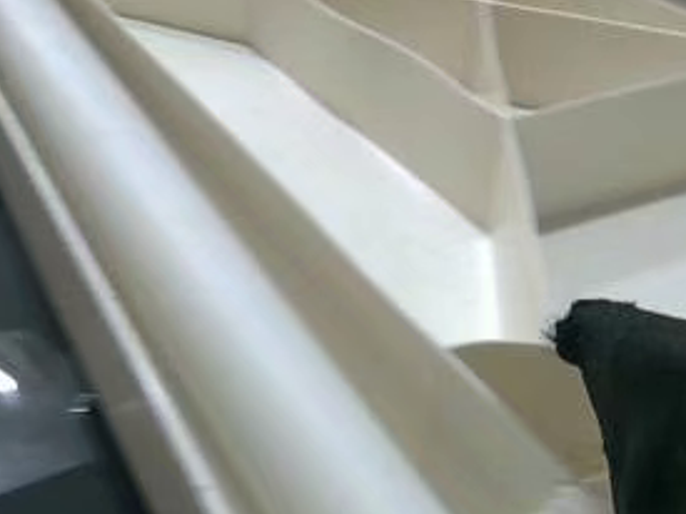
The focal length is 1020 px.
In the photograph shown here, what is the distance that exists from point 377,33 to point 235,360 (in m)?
0.18

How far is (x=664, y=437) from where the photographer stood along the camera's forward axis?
0.299 ft

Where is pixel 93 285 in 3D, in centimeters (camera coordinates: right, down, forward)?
(-5.5, 0.6, 21.7)

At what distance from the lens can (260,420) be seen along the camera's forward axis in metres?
0.18

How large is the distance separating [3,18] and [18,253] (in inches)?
3.84

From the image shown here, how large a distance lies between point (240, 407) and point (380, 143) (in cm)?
14.7

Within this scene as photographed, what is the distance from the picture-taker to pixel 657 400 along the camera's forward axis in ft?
0.31

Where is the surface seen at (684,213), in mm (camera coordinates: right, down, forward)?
(87, -11, 276)

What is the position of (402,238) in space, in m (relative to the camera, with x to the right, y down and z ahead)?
(0.014, -0.005, 0.266)

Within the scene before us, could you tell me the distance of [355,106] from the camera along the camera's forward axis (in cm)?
32.3

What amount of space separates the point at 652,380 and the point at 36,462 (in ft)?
0.47

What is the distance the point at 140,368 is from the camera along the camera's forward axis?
0.19 meters

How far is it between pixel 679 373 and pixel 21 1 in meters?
0.29

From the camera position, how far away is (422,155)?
0.965 feet

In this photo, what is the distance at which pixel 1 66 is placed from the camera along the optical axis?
304mm

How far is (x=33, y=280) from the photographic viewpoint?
0.835 feet

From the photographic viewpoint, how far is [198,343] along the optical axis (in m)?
0.19
